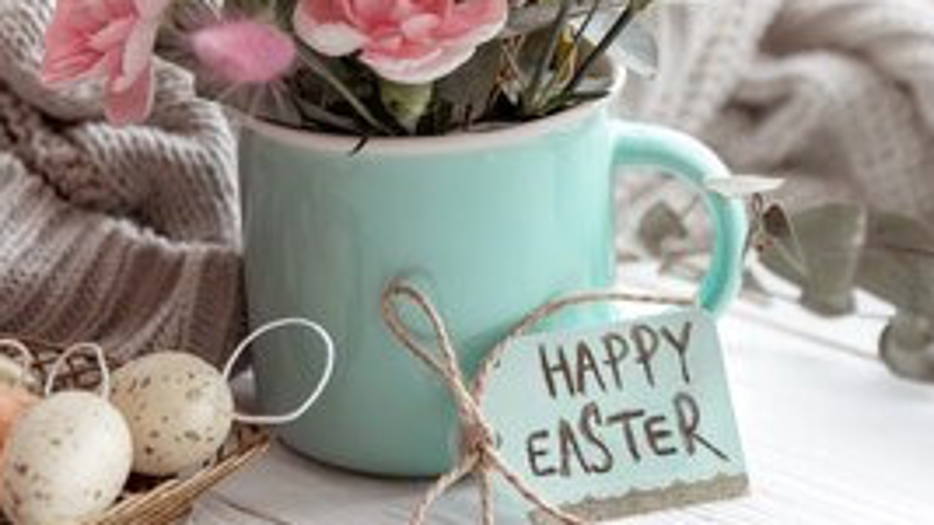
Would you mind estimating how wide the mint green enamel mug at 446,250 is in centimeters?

7.3

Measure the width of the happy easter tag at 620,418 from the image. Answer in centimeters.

5.7

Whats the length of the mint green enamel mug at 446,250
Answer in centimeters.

11.1

